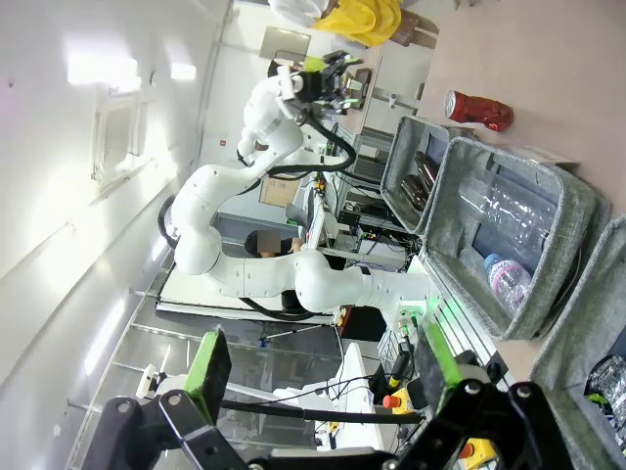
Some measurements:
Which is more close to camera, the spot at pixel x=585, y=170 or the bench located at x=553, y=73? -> spot at pixel x=585, y=170
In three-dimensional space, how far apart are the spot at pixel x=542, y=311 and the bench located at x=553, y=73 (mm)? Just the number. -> 377
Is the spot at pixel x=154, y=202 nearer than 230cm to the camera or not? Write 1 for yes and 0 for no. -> 0
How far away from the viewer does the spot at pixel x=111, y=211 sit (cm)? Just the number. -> 295.1
